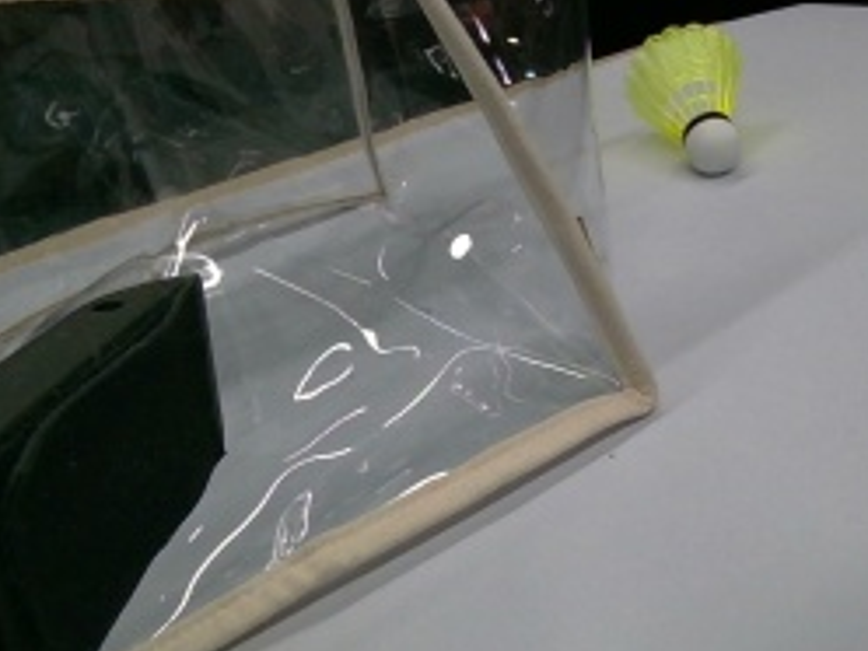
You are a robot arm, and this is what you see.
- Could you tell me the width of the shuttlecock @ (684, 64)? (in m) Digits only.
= 0.055
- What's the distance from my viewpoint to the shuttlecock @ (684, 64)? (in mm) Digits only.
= 392
